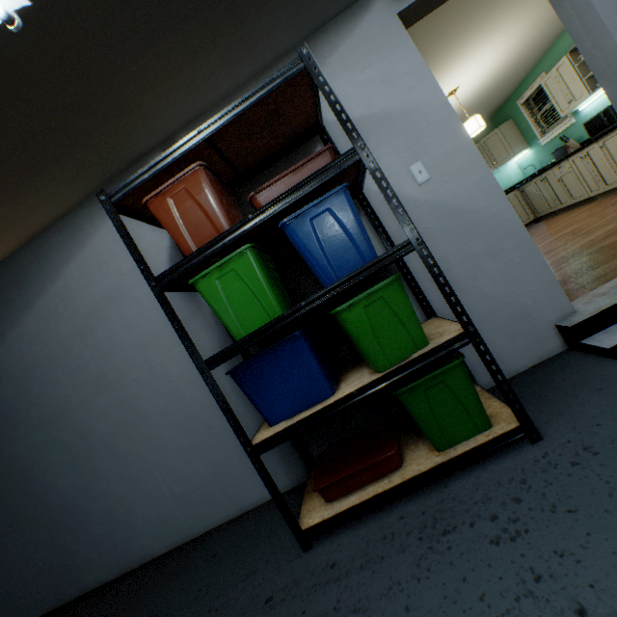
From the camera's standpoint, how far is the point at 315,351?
1.55 meters

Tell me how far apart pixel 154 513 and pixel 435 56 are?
501 cm

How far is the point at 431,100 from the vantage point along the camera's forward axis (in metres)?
1.88

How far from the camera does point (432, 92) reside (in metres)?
1.88

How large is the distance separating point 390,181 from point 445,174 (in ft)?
1.08

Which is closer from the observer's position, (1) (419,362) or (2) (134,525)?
(1) (419,362)

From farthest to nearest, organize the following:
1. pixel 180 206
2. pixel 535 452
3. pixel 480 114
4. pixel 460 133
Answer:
pixel 480 114, pixel 460 133, pixel 180 206, pixel 535 452

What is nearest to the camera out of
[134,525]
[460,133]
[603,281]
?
[460,133]

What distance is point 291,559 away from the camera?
4.84 ft

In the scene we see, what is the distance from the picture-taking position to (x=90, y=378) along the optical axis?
2260 millimetres

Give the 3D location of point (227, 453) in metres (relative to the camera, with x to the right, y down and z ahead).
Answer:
(-0.57, 1.02, 2.16)

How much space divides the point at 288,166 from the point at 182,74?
741 millimetres

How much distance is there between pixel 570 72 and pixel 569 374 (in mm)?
5376

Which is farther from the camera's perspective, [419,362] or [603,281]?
[603,281]

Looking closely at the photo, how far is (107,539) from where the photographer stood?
2314 millimetres

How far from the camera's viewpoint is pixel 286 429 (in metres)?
1.46

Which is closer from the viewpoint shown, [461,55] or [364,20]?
[364,20]

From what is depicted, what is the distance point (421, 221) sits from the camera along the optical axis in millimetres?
1923

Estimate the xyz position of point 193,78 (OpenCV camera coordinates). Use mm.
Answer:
(-660, -1318, 1769)

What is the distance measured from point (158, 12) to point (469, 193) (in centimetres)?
184

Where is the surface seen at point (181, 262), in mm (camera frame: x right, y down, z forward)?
(-607, -219, 1478)

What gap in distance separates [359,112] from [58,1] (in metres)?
1.48

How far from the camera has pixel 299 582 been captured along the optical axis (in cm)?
132
